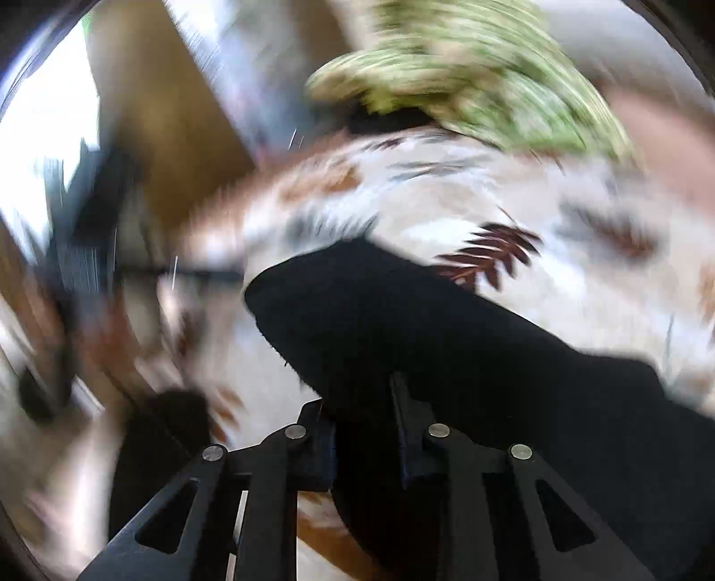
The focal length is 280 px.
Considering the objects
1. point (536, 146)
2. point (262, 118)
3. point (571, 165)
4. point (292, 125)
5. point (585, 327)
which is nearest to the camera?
point (585, 327)

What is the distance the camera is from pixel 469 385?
0.406ft

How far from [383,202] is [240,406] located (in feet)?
0.743

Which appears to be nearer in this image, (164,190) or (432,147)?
(432,147)

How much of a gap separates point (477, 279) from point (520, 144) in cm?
29.4

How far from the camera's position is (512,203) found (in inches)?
9.43

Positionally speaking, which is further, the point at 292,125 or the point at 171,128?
the point at 292,125

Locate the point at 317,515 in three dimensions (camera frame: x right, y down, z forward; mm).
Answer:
(-25, 112, 116)

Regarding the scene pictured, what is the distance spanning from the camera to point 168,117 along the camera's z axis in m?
0.563

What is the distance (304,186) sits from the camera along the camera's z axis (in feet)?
1.309

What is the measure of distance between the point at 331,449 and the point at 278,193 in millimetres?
434

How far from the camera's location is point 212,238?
1.276ft

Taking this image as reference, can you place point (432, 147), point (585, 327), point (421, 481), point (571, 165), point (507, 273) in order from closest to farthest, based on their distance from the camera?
point (421, 481)
point (585, 327)
point (507, 273)
point (571, 165)
point (432, 147)

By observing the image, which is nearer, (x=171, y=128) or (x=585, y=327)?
(x=585, y=327)

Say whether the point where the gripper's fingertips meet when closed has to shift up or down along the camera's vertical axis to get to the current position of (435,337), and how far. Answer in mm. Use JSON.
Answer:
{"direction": "up", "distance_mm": 21}

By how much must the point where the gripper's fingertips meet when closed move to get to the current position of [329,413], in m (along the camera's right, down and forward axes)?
(-0.014, 0.002, -0.035)

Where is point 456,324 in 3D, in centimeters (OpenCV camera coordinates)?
(5.1, 0.9, 14.7)

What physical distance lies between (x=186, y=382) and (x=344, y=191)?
295 millimetres

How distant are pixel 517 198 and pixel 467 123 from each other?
25.7 cm

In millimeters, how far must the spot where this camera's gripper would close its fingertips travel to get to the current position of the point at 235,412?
115

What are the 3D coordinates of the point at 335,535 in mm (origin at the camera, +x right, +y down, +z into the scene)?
(-15, 118, 106)

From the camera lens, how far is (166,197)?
2.328 ft

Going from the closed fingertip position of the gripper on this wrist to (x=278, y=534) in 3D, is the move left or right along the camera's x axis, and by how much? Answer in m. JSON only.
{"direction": "left", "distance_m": 0.019}

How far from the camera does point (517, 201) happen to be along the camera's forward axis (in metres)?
0.240

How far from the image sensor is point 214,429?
17.5cm

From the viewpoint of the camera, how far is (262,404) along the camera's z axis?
17.2 cm

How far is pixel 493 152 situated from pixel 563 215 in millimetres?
175
